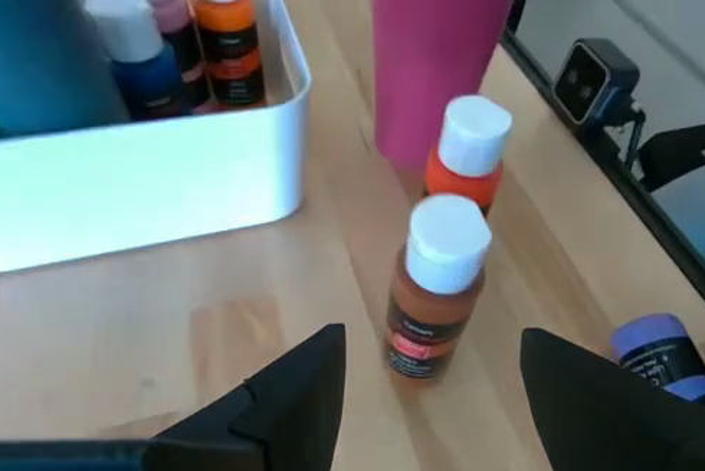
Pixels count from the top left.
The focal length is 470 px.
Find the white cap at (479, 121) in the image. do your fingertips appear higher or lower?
lower
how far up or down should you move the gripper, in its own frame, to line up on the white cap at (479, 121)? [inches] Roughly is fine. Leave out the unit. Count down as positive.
-2
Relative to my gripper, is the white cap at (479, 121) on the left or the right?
right
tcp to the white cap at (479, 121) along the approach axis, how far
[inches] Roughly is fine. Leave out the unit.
4
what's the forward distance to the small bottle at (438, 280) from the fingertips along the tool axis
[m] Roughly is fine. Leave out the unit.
0.04
